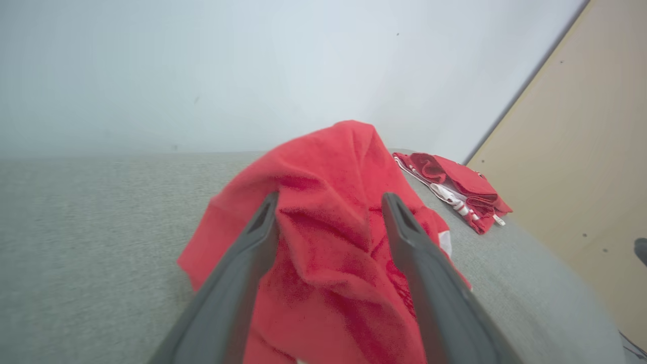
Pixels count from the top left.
In terms of distance from the camera, by what margin does pixel (72, 36) exceed pixel (98, 232)? A rough figure will do. Write numbers in words.
Four inches.
Work out how far the garment at (329, 167) is from the camera's viewpoint. A rough figure will do. Write numbers in words.
Five inches.
How far is pixel (516, 94) from me, looking through this camera? A rough figure will do. Write numbers in words.
Forty inches.
What's the difference between how far pixel (345, 29) is and how far pixel (58, 84) is from the camera? A rough figure will do. Write numbers in words.
Seven inches.
Work out how far the garment at (329, 167) is from pixel (111, 36). A rough figure will do. Write numbers in words.
Fourteen inches.
From the camera's point of view, is pixel (192, 148) or pixel (111, 36) farther away?
Pixel (192, 148).
